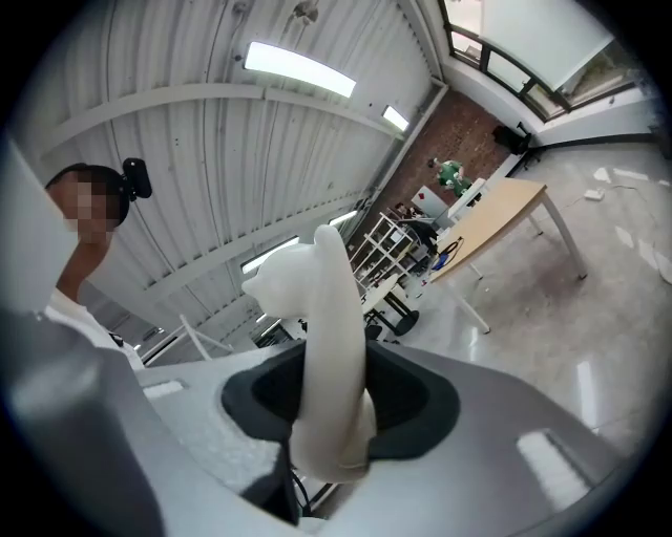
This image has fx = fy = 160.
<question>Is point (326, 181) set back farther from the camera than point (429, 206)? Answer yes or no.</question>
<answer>no</answer>
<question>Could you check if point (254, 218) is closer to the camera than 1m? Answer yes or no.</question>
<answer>no</answer>
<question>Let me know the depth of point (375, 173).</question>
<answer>3.54m</answer>
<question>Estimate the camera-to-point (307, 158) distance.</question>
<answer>1.73m</answer>
